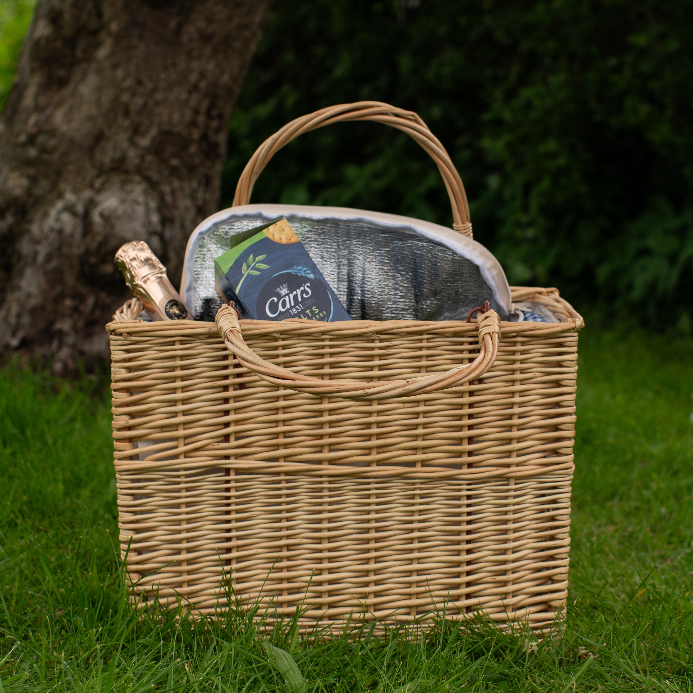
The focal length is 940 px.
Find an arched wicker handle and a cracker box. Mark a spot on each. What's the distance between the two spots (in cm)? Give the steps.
Arched wicker handle: at (358, 387), depth ≈ 80.8 cm
Cracker box: at (275, 278), depth ≈ 90.5 cm
Offset across the image ≈ 12.7 cm
Depth offset = 90.5 - 80.8 = 9.7 cm
Distance = sqrt(offset across the image^2 + depth offset^2) = sqrt(12.7^2 + 9.7^2) = 16.0 cm
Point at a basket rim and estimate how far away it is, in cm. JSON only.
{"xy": [366, 328], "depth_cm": 83.9}
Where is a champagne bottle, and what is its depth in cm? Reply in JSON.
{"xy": [149, 282], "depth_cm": 95.4}
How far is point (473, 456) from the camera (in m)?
0.877
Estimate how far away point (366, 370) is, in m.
0.853
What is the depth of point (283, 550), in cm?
87.5
